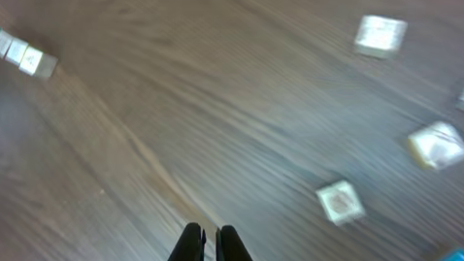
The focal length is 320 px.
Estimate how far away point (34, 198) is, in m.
0.435
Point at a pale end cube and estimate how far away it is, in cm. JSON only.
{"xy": [339, 198], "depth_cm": 28.5}
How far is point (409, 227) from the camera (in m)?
0.290
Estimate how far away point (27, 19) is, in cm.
47.9
